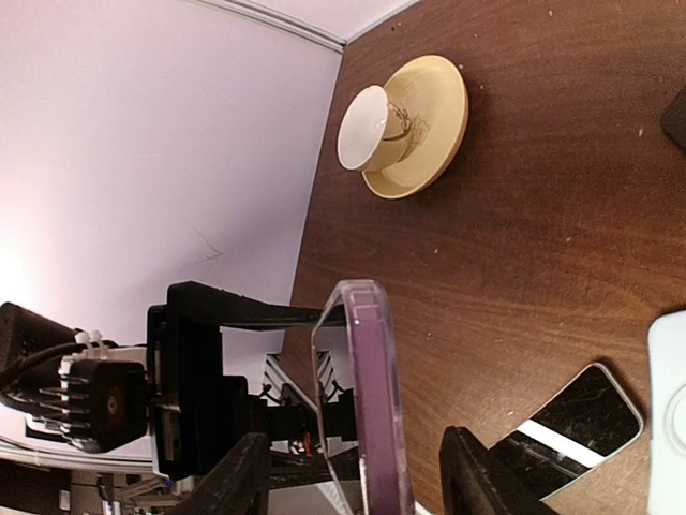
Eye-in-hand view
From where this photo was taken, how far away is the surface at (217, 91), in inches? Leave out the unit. 25.6
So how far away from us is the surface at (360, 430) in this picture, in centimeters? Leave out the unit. 7.5
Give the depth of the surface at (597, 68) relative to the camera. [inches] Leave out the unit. 9.8
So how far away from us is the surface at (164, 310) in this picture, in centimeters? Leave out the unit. 18.0
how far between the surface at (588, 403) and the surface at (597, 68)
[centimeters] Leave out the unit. 29.0
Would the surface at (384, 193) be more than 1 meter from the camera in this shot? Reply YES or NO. NO
